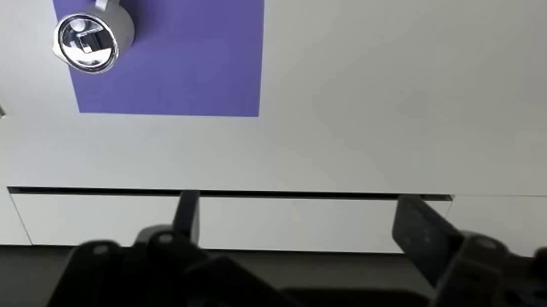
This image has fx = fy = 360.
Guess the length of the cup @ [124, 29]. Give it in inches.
I'd say 4.7 inches.
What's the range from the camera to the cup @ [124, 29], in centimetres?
I'd say 53.1 centimetres.
